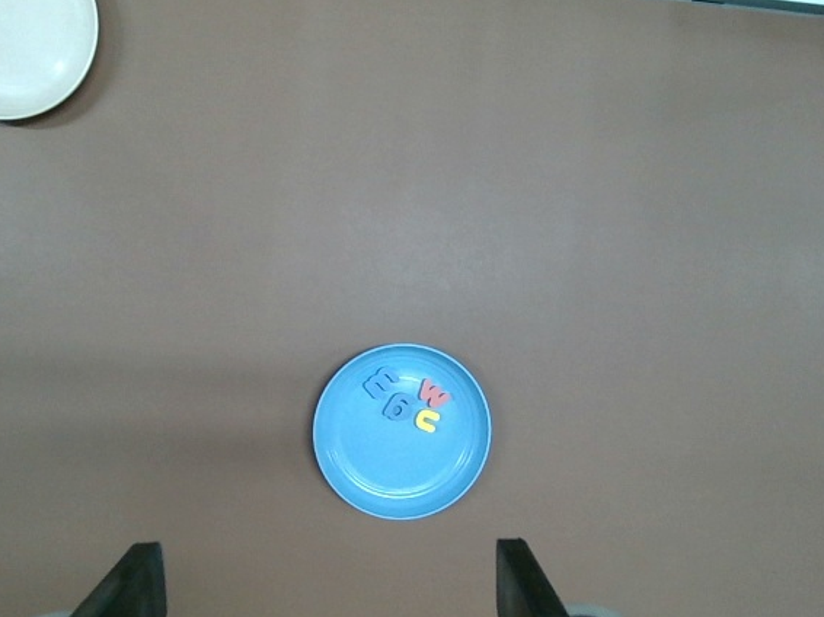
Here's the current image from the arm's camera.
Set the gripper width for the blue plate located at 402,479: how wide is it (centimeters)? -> About 19.8 centimeters, judging by the image.
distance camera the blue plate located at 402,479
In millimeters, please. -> 644 millimeters from the camera.
